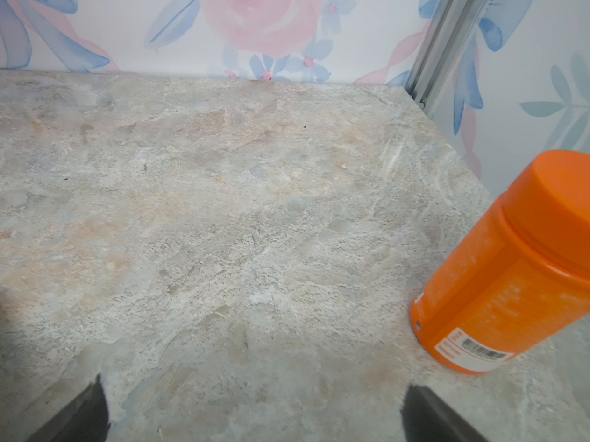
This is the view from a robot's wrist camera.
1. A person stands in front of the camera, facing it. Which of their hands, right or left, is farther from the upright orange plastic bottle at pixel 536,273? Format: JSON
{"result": "right"}
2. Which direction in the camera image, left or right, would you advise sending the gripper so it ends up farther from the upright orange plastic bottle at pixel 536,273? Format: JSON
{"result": "left"}
